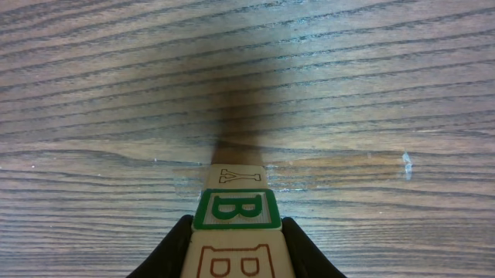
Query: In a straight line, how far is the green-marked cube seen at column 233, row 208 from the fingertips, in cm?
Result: 1.1 cm
